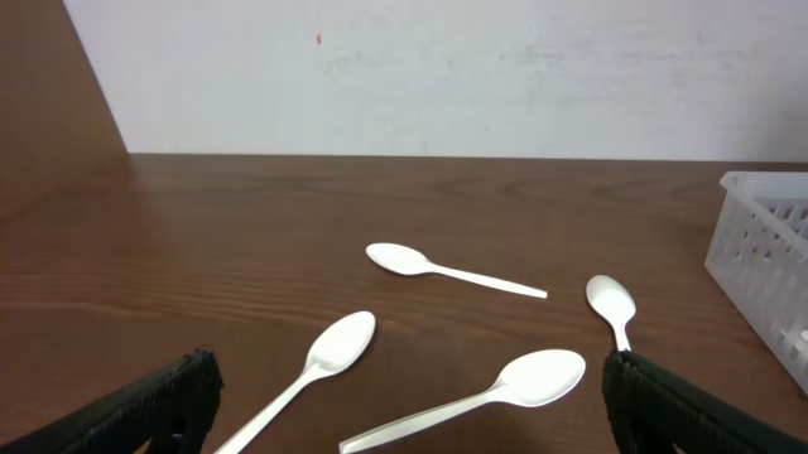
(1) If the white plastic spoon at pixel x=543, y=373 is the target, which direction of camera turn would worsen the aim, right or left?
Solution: left
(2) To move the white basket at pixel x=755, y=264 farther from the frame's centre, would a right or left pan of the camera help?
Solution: left
